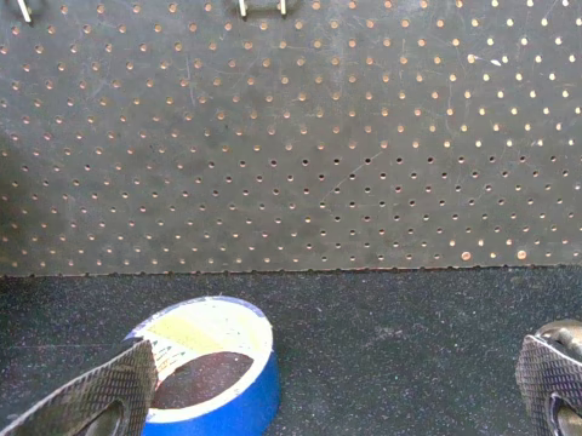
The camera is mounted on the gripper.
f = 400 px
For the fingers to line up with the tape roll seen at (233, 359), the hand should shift 7.6 cm left.
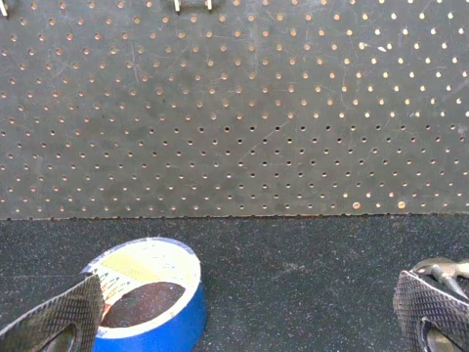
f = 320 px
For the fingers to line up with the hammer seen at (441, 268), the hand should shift 16.3 cm right.
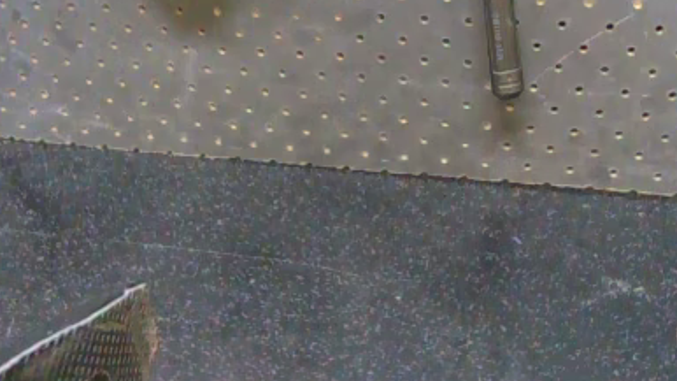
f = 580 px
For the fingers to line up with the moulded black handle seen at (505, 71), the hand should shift 4.4 cm right.
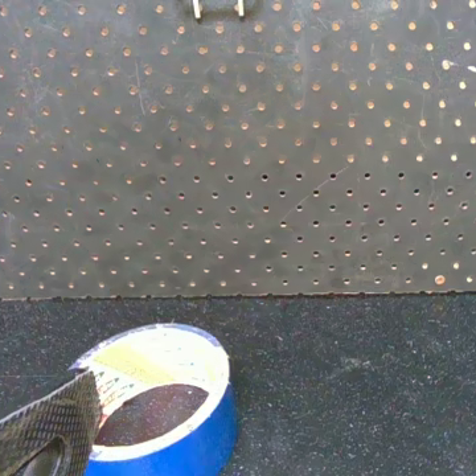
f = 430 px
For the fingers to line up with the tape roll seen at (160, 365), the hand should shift 8.8 cm left.
